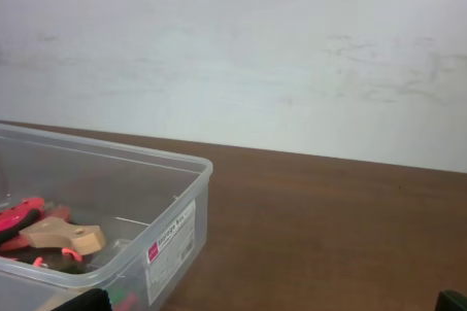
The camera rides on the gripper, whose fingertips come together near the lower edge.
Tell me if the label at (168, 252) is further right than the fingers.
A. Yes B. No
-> B. No
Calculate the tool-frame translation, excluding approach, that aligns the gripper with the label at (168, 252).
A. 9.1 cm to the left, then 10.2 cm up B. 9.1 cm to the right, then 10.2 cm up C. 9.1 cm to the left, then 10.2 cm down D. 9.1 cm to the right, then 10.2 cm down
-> C. 9.1 cm to the left, then 10.2 cm down
